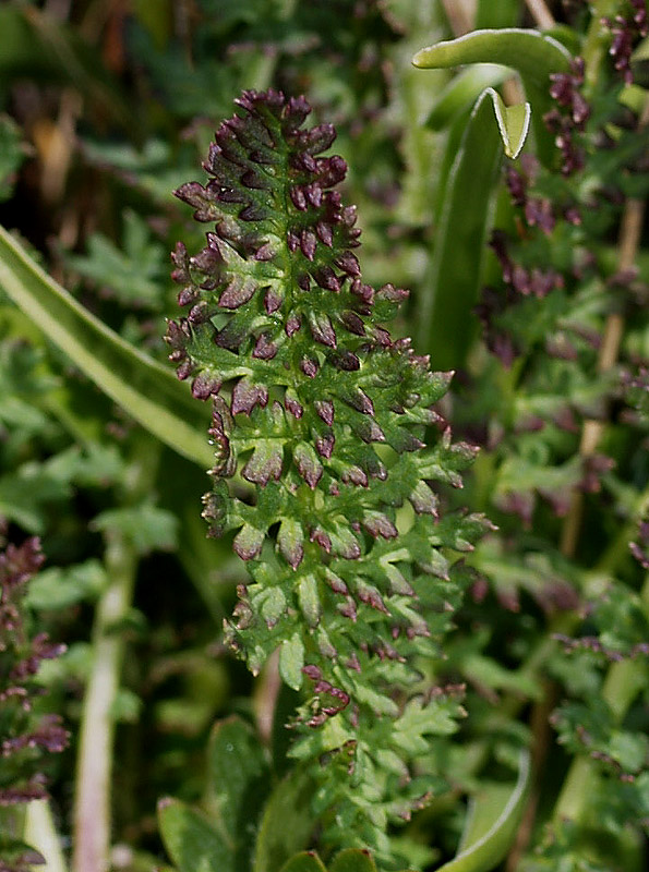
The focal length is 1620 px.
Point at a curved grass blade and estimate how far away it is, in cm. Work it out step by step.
Position in the image: (466, 230)
Opposite edges: (435, 365), (494, 91)
Span in pixels = √((494 − 435)² + (365 − 91)²) = 280 px
Physical span ≈ 3.2 cm
Distance from the camera = focal length × physical span ÷ span in pixels = 1620 × 3.2 ÷ 280 = 18.5 cm
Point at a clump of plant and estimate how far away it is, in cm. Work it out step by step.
Position in the image: (325, 467)
Opposite edges: (249, 96), (391, 859)
Span in pixels = √((391 − 249)² + (859 − 96)²) = 776 px
Physical span ≈ 6.9 cm
Distance from the camera = focal length × physical span ÷ span in pixels = 1620 × 6.9 ÷ 776 = 14.4 cm
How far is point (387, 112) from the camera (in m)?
0.21
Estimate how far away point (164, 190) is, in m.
0.20
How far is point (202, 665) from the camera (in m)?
0.20
